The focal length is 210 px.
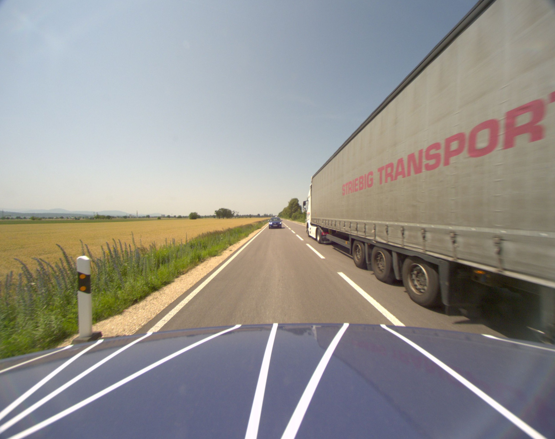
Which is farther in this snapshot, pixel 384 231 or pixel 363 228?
pixel 363 228

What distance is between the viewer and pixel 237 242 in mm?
14478

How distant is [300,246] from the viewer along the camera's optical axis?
11.7 metres

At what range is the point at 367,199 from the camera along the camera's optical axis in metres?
5.26

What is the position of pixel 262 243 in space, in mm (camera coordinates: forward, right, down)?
(13612, -925, 1529)

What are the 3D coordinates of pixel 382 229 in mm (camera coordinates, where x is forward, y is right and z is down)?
(4655, 2334, 222)

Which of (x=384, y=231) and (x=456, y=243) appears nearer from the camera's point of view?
(x=456, y=243)

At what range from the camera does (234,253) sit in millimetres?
10086

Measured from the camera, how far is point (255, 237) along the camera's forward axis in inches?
691

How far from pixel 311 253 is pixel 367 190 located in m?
4.69

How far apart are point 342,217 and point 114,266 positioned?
22.2 ft

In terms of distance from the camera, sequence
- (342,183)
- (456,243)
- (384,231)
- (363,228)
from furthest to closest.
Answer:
(342,183) > (363,228) > (384,231) > (456,243)

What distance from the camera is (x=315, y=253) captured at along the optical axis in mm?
9365

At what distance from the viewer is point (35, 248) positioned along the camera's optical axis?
580 inches

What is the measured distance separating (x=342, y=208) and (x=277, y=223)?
20.4 m

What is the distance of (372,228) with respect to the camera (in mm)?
5189

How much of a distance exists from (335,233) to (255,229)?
65.6 ft

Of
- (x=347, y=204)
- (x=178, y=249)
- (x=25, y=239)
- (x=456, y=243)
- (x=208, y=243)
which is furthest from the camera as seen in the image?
(x=25, y=239)

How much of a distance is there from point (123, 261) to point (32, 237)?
27674mm

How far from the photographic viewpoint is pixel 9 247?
52.9 feet

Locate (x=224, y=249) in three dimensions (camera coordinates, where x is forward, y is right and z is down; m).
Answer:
(11.06, -2.79, 1.56)

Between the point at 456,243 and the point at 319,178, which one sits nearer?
the point at 456,243

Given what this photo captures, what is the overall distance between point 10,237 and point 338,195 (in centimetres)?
3433
